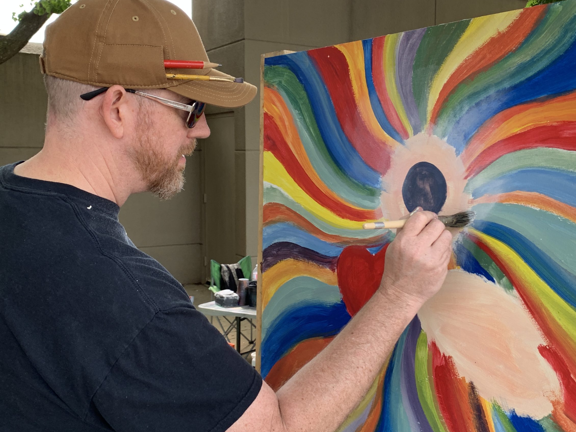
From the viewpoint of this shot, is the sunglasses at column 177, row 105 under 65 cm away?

Nope.

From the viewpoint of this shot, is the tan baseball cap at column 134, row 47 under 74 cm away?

Nope.

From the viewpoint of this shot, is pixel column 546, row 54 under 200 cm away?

Yep.

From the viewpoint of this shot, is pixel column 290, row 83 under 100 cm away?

Nope.

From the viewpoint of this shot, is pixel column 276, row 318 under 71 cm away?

Nope.

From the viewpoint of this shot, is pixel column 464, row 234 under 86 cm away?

Nope.

